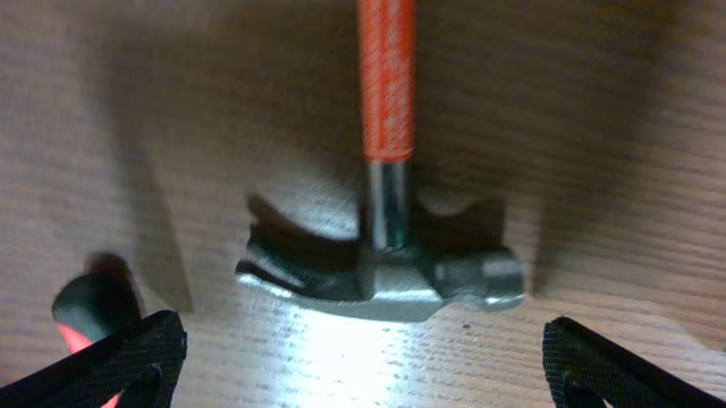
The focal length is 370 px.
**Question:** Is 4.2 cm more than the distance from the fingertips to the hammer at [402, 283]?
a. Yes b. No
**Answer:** a. Yes

